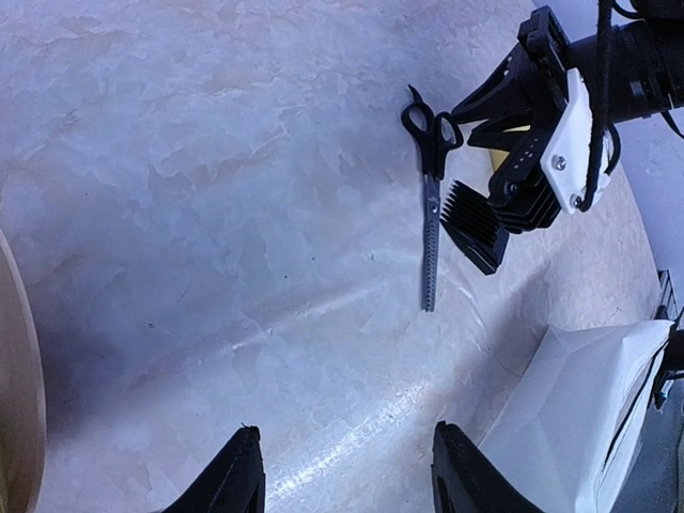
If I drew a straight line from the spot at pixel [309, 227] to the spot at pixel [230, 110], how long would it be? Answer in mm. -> 80 millimeters
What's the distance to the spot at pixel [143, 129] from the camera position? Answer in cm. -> 16.9 centimeters
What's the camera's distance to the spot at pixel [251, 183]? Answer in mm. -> 193 millimeters
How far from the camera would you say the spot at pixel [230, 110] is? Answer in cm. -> 19.5 centimeters
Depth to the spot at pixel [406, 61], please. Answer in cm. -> 27.5 centimeters
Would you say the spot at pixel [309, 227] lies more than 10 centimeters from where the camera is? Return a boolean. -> true
